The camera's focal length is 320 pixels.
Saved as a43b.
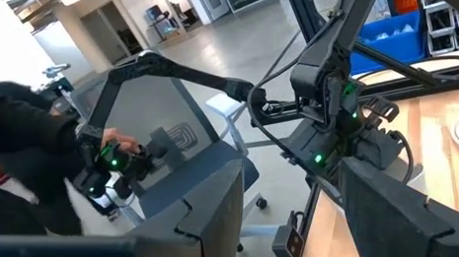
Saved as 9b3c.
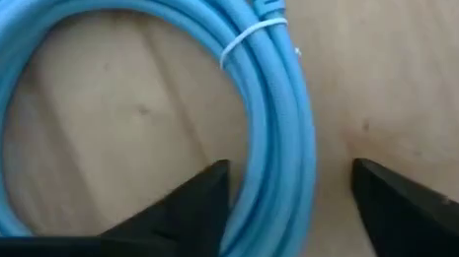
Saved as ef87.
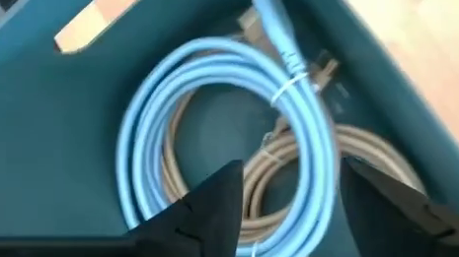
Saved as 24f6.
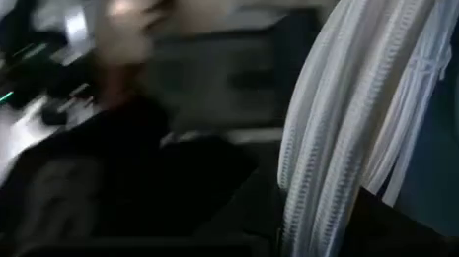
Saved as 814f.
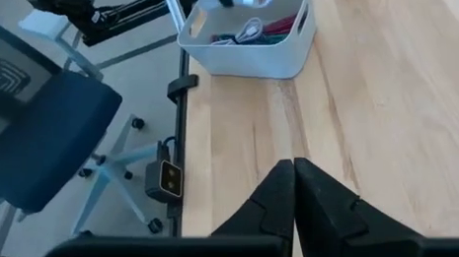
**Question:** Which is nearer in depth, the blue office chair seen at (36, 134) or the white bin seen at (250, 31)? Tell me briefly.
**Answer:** the white bin

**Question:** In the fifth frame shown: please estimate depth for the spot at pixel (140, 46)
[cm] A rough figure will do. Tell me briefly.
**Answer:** Close to 228cm.

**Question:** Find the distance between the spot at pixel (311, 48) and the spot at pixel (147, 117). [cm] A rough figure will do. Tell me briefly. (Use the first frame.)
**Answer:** roughly 123cm

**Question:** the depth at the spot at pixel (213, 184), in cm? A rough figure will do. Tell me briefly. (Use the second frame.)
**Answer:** Approximately 8cm.

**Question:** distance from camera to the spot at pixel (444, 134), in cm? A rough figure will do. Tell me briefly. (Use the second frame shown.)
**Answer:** Approximately 9cm.

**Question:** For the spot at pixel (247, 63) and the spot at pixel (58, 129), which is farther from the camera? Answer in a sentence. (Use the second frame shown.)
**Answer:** The more distant is the spot at pixel (58, 129).

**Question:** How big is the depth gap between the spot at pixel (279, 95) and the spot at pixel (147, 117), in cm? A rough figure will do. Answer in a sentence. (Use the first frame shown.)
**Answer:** It's 152cm farther away.

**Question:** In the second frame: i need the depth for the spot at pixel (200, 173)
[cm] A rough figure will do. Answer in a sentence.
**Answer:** I'd estimate 9cm.

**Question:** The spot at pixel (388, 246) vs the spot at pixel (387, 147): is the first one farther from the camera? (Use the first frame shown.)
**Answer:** No

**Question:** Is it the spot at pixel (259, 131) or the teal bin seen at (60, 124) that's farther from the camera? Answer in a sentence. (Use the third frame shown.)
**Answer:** The spot at pixel (259, 131) is more distant.

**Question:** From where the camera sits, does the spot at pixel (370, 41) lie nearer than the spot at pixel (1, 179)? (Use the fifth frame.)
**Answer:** Yes

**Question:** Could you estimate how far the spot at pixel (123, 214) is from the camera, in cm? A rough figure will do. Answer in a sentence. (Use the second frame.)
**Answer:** I'd estimate 11cm.

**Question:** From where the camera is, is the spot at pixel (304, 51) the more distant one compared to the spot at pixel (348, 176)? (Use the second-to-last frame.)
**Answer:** Yes

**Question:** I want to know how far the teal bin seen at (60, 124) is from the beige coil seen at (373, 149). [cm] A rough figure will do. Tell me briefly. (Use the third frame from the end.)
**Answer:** approx 18cm

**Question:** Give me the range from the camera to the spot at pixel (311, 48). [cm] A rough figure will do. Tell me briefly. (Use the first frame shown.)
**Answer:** About 45cm from the camera.

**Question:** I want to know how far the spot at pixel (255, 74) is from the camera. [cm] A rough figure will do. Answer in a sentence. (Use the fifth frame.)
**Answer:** I'd estimate 49cm.

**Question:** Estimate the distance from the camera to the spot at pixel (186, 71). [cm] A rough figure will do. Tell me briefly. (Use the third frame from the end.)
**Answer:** Looks like 19cm.

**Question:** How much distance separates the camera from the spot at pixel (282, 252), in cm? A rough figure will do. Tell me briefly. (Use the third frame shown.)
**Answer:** About 17cm.

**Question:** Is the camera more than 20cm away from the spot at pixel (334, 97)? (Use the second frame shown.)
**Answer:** No

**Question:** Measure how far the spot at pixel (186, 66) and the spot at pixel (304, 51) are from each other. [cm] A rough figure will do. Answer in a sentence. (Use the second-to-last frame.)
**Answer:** They're about 56cm apart.

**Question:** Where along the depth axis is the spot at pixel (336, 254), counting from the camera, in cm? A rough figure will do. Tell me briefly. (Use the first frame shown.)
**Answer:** About 49cm from the camera.

